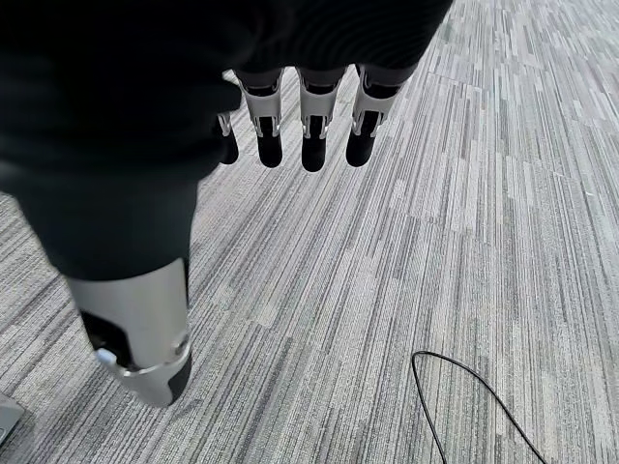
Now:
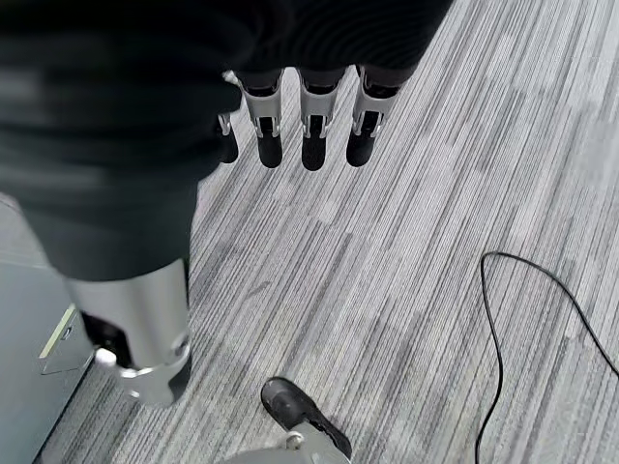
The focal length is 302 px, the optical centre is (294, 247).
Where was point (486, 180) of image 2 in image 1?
[403, 286]
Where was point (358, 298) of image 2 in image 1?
[300, 411]
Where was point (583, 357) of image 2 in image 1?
[517, 455]
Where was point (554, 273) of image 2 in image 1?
[474, 369]
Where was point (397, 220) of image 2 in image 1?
[333, 323]
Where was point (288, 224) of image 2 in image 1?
[226, 330]
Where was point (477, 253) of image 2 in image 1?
[407, 353]
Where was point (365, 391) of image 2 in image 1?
out of view
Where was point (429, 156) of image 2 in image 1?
[354, 265]
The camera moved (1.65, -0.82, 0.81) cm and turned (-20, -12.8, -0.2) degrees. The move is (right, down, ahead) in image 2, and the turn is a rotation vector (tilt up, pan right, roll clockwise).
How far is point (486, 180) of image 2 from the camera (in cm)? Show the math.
In image 1: (403, 286)
Lens distortion: small
Corrected for the turn = (403, 286) rotated by (20, 12.8, 0.2) degrees = (491, 178)
Disparity in x = 491 - 486 = 5 px, too small to triangulate
Depth ≈ 62.1 cm
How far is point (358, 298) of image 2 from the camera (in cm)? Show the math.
In image 1: (300, 411)
Lens distortion: small
Corrected for the turn = (300, 411) rotated by (20, 12.8, 0.2) degrees = (365, 295)
Disparity in x = 365 - 358 = 7 px, too small to triangulate
Depth ≈ 58.3 cm
